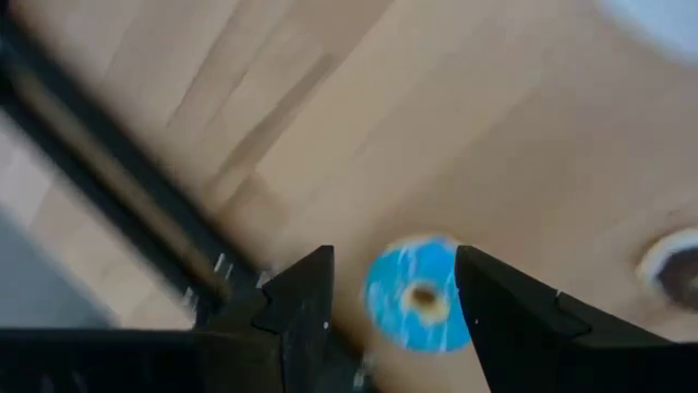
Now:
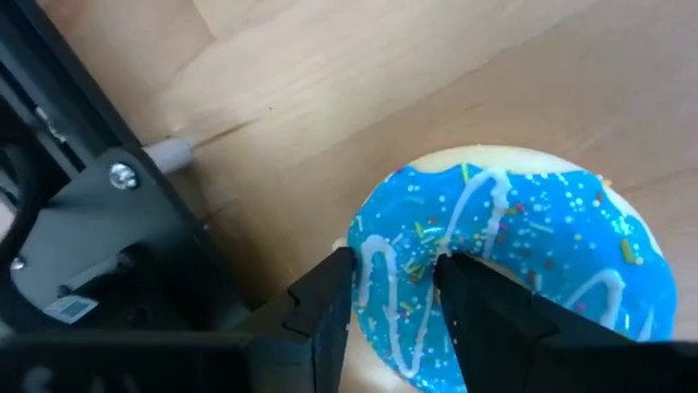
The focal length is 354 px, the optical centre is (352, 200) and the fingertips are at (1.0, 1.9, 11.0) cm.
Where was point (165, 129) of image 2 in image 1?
[270, 263]
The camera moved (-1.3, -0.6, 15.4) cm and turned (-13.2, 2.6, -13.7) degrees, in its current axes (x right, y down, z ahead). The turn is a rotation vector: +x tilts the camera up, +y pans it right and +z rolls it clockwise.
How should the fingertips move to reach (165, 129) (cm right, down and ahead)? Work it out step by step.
Same point in image 1: (270, 263)
Lens distortion: small
With the camera's turn undone = (270, 263) rotated by (13.2, -2.6, 13.7) degrees = (251, 159)
Shift in x = 251 - 165 = 86 px
Pixels from centre = 251 - 352 = -101 px
Depth = (focal length * move right - pixels from centre * move ahead) / shift = (354 * (-1.3) - (-101) * 15.4) / 86 = (-460.2 - (-1555.4)) / 86 = 1095.2 / 86 = 12.7 cm
Right of the camera = (x - centre x) * depth / focal length = (165 - 352) * 12.7 / 354 = -6.7 cm
Down from the camera = (y - centre y) * depth / focal length = (129 - 200) * 12.7 / 354 = -2.5 cm
Offset = (right, down, depth) - fingertips = (-6.7, -2.5, 12.7) - (1.0, 1.9, 11.0) = (-7.7, -4.4, 1.7) cm
If I closed now, would that point be between the fingertips? no
